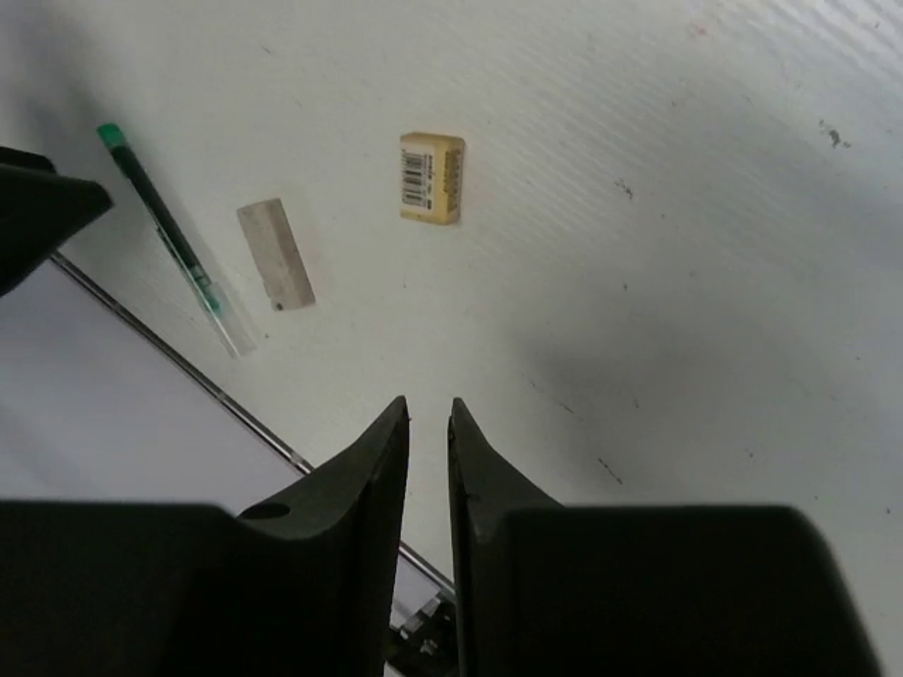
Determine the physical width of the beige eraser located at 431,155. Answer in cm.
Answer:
2.3
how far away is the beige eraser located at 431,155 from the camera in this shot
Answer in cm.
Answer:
20.9
